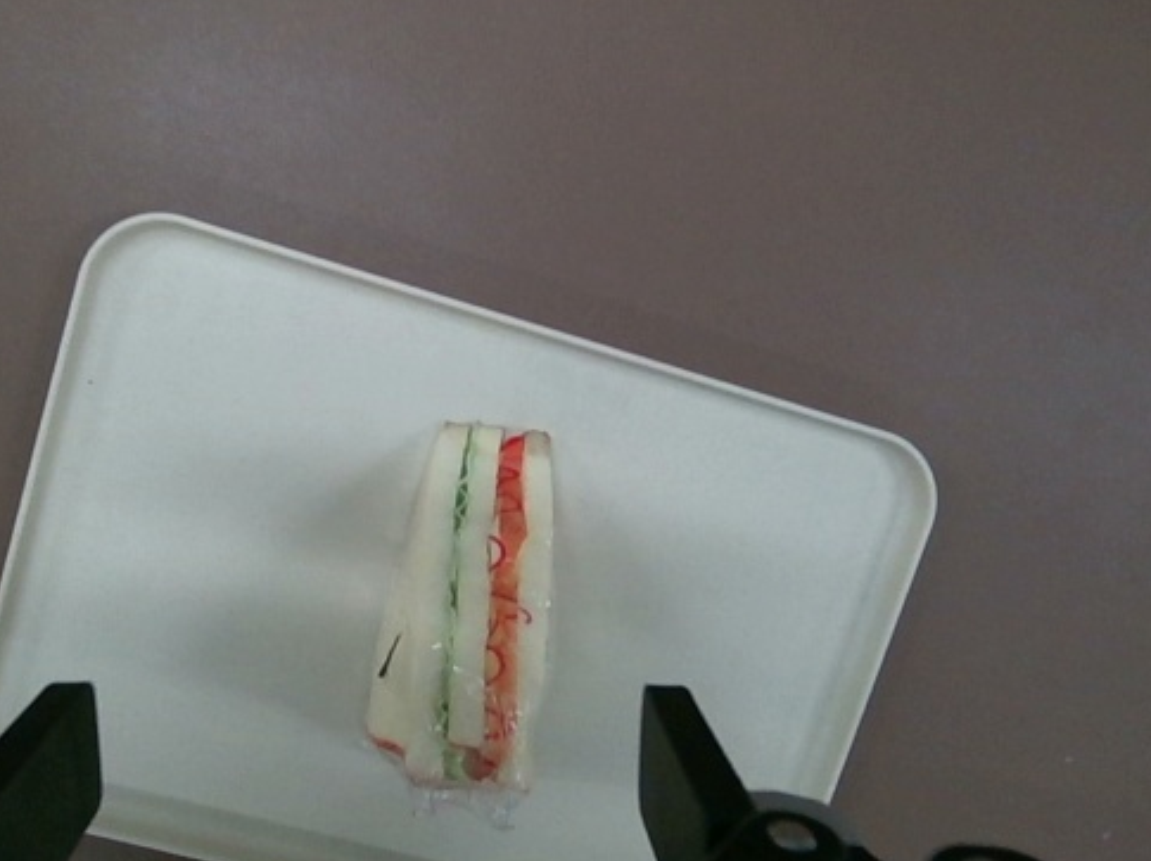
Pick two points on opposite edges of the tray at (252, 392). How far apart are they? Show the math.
Physical span: about 38.3 cm
Opposite edges: (24, 490), (850, 742)
Span in pixels = sqrt((850 - 24)^2 + (742 - 490)^2) = 864 px
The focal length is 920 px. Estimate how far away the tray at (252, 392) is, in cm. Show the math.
Depth = focal length * physical span / span in pixels = 920 * 38.3 / 864 = 40.8 cm
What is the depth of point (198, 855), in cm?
40.5
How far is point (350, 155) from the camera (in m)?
0.379
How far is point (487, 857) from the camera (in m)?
0.418
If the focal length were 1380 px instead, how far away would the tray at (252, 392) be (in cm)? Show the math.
Depth = focal length * physical span / span in pixels = 1380 * 38.3 / 864 = 61.2 cm
